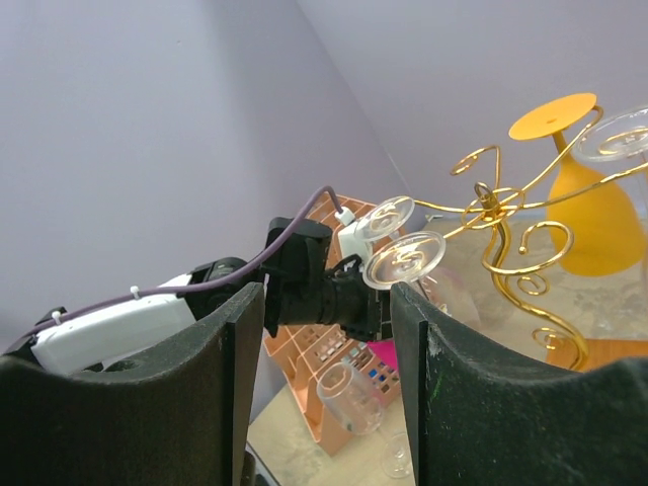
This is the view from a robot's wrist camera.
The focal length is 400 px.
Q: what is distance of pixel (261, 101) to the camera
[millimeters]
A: 892
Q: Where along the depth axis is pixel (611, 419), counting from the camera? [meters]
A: 0.037
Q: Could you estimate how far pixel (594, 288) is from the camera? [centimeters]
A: 61.1
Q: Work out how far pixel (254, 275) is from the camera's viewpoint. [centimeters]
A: 42.8
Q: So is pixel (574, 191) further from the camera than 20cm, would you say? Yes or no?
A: Yes
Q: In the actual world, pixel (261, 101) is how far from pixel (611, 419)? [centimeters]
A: 94.0
